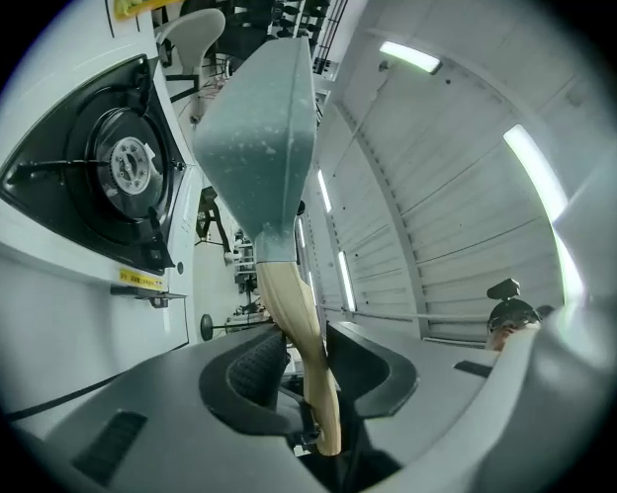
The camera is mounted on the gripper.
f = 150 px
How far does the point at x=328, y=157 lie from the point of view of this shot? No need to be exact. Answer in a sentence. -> Along the camera's viewing axis, the point at x=328, y=157 is 367 cm out.
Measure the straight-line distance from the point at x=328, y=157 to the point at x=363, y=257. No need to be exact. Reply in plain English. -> Straight-line distance, the point at x=328, y=157 to the point at x=363, y=257: 278 cm.
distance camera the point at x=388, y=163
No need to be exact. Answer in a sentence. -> The distance between the lens and the point at x=388, y=163 is 203 cm.
